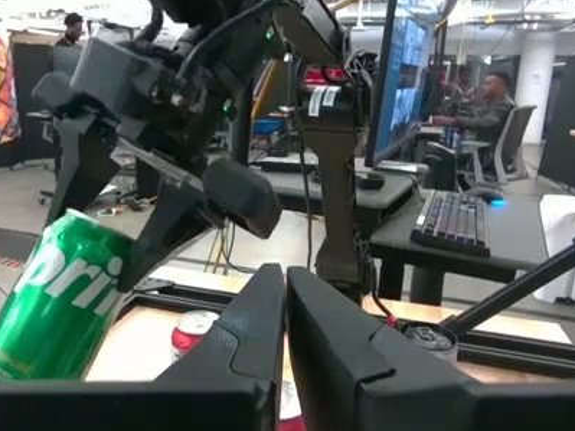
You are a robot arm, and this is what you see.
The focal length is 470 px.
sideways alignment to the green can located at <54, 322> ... left 119mm
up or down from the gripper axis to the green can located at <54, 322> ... down
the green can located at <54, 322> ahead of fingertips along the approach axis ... 131mm
